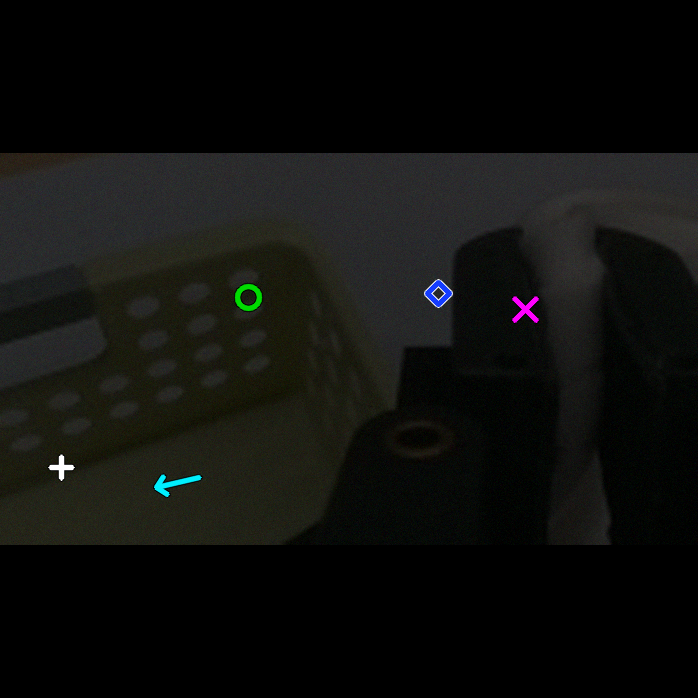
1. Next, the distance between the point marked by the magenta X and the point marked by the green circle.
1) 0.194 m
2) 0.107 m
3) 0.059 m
1) 0.194 m
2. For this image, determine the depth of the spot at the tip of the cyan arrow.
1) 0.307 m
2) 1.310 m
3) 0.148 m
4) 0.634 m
1) 0.307 m
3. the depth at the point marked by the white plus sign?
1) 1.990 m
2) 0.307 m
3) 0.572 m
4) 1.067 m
2) 0.307 m
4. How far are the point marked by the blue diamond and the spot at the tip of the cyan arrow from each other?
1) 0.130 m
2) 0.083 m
1) 0.130 m
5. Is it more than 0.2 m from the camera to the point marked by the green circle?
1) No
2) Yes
2) Yes
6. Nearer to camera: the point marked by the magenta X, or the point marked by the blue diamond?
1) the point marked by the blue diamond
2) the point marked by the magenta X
2) the point marked by the magenta X
